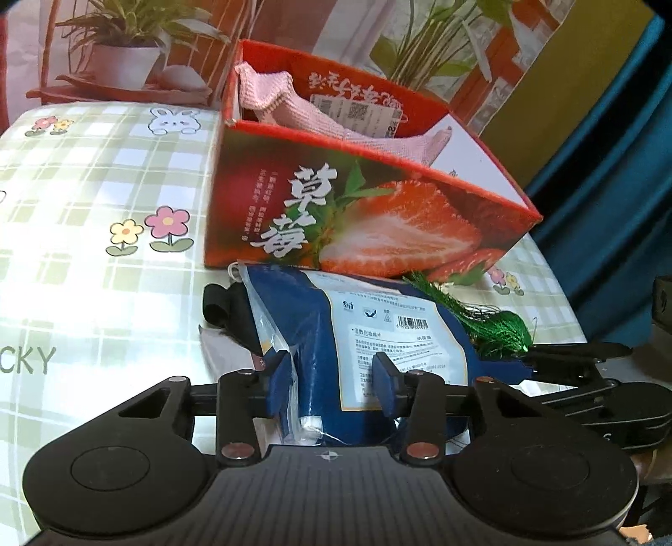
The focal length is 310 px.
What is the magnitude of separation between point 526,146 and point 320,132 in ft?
1.962

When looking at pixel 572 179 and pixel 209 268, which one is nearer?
pixel 209 268

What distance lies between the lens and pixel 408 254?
0.268 metres

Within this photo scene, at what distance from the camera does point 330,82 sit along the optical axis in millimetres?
319

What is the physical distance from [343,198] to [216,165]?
3.31 inches

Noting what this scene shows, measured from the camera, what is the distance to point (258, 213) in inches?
7.83

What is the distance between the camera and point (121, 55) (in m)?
0.333

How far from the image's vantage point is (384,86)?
13.13 inches

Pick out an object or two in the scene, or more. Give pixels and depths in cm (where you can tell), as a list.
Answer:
- blue curtain [609, 189]
- red strawberry box [365, 222]: 22.5 cm
- blue soft packet [336, 336]
- checked tablecloth [84, 252]: 19.4 cm
- black strap [218, 306]: 19.8 cm
- pink knitted cloth [294, 109]: 27.7 cm

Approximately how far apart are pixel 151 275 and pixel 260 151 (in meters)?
0.129

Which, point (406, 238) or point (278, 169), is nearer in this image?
point (278, 169)

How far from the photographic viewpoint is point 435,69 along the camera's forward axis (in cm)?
43.9

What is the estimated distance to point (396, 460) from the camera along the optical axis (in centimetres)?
5.8

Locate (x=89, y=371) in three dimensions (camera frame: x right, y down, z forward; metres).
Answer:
(-0.157, 0.058, 0.153)

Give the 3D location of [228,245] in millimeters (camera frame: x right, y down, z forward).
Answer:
(-74, -28, 218)

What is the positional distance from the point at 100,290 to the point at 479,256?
0.345 m

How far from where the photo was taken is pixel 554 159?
605mm

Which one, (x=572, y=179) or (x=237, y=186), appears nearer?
(x=237, y=186)
